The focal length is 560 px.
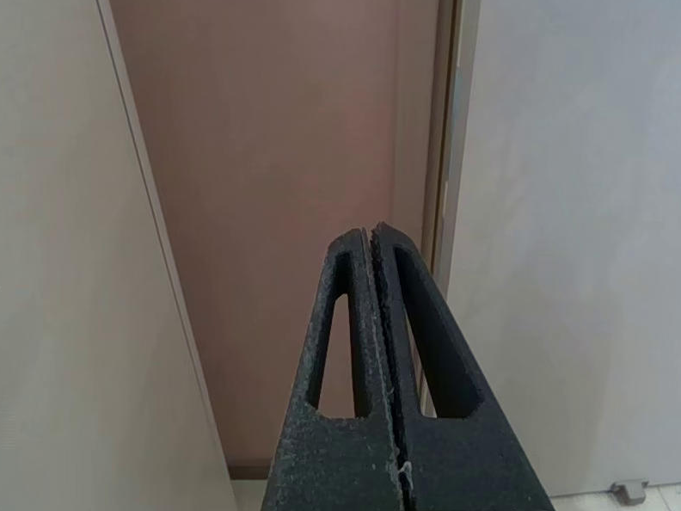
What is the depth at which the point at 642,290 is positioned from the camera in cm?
64.0

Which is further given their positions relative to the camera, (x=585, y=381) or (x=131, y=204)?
(x=585, y=381)

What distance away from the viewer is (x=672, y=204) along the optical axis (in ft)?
1.880

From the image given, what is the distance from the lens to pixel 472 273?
61.7 centimetres

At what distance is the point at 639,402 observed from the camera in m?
0.759

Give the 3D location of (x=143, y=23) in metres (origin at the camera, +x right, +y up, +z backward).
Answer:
(-0.191, 0.224, -0.538)

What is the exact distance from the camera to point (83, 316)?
0.380m

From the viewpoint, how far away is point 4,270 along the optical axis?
291 millimetres

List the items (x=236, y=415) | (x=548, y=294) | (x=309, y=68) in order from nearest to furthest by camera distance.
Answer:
(x=309, y=68) < (x=548, y=294) < (x=236, y=415)

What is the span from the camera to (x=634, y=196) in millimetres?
566

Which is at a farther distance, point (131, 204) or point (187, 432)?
point (187, 432)

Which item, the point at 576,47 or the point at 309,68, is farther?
the point at 309,68

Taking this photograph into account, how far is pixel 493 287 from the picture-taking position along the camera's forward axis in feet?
2.069

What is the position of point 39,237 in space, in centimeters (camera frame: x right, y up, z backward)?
(-18.0, 1.1, -32.7)

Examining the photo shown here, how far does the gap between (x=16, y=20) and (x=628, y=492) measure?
96.1 cm

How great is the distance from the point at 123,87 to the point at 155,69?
112 millimetres

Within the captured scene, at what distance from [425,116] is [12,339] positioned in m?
0.438

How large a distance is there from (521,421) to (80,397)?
60.3cm

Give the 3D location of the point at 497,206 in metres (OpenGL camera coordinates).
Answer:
(0.157, 0.049, -0.568)

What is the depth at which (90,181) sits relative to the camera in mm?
397

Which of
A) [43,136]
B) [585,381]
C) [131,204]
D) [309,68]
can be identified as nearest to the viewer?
[43,136]

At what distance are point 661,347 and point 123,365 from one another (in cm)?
62.5

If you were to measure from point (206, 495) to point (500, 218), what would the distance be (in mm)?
479
